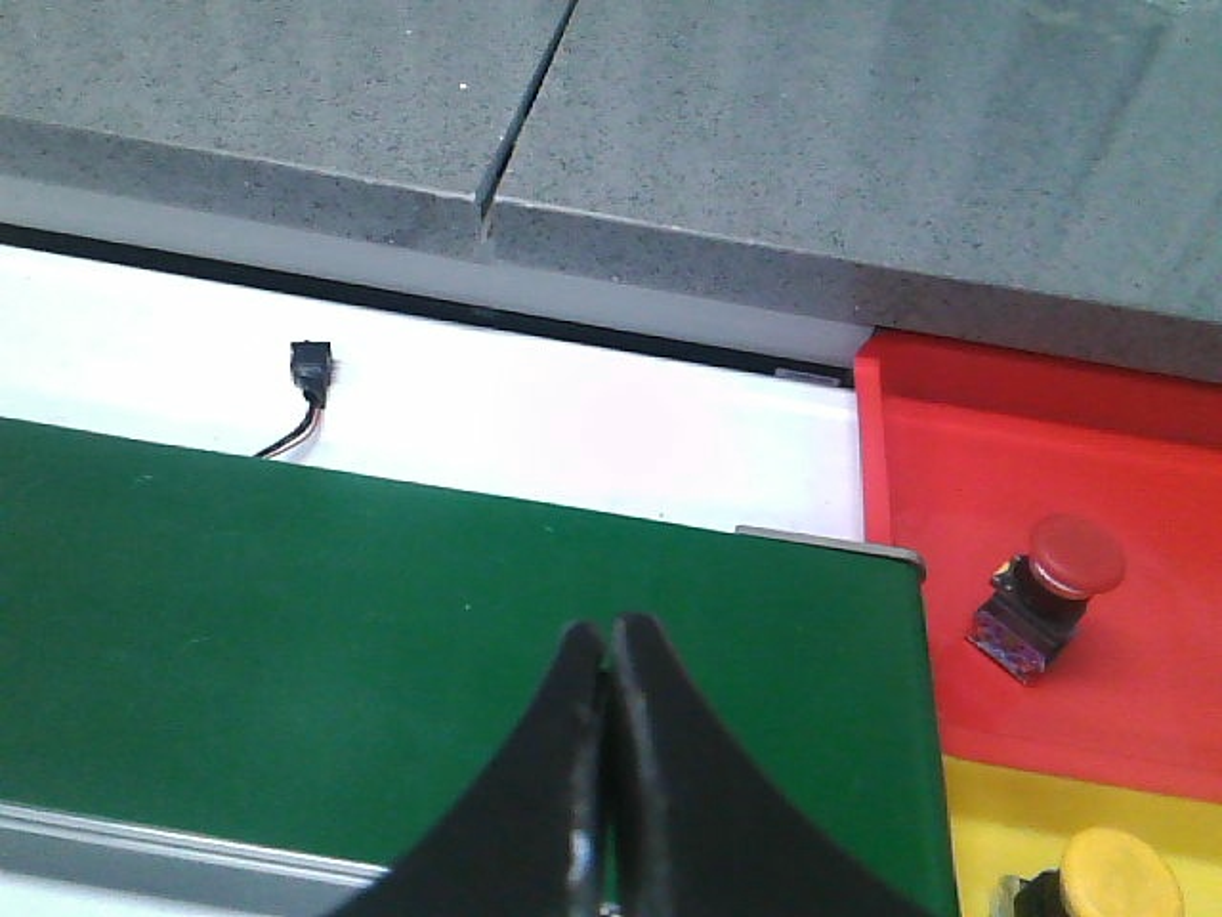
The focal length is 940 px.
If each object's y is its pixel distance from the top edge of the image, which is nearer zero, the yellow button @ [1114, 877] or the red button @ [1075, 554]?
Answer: The red button.
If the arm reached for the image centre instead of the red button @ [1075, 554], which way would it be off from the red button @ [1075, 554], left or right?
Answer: Left.
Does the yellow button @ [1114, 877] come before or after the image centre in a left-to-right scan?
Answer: After.
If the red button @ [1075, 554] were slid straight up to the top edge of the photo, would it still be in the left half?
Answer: No.
